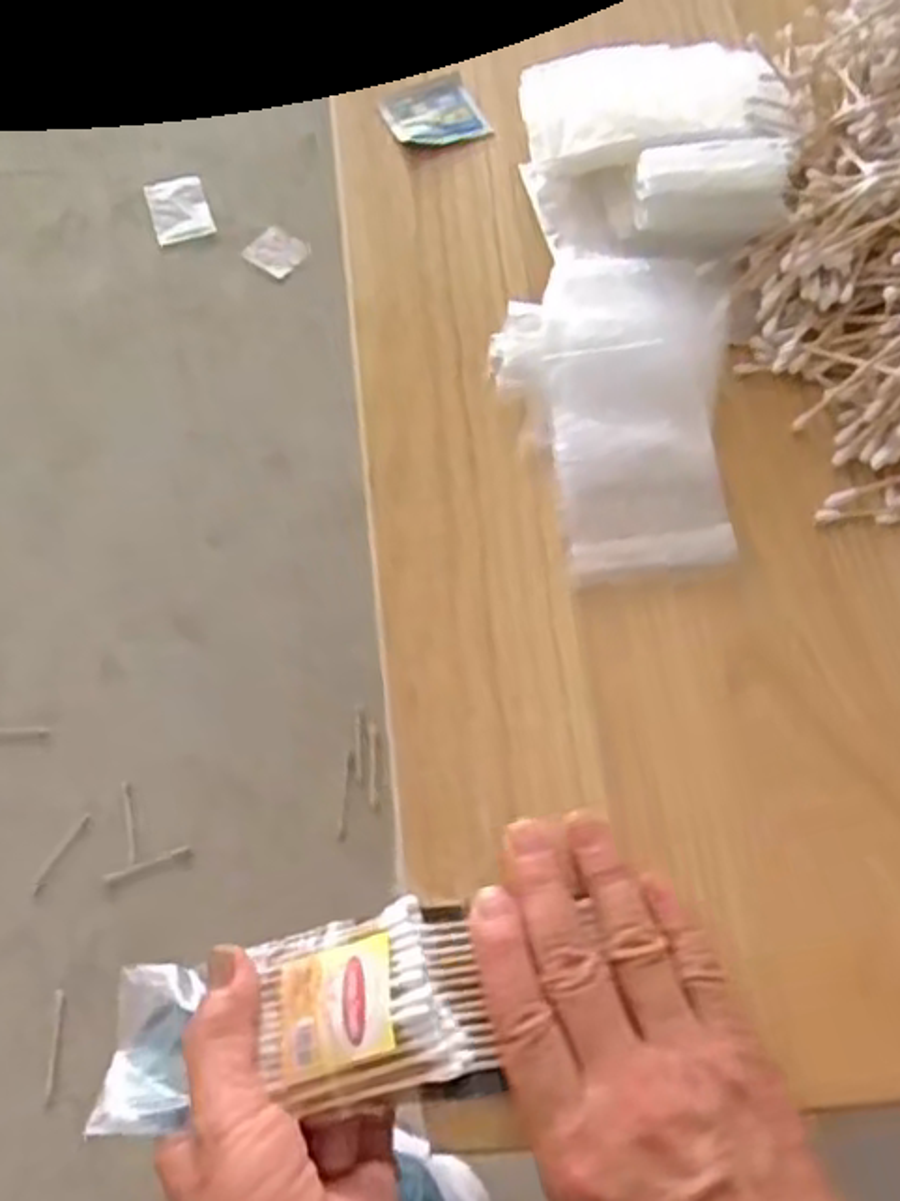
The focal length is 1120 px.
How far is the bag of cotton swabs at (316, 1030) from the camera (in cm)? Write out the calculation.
Endpoints: (85, 1120), (501, 1069)
Actual size ≈ 14.4 cm
Apparent size = √((501 - 85)² + (1120 - 1069)²) = 419 px
Distance = focal length × actual size / apparent size = 1120 × 14.4 / 419 = 38.5 cm
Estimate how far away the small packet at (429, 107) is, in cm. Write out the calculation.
Endpoints: (389, 132), (476, 104)
Actual size ≈ 4.9 cm
Apparent size = √((476 - 389)² + (132 - 104)²) = 91 px
Distance = focal length × actual size / apparent size = 1120 × 4.9 / 91 = 60.3 cm
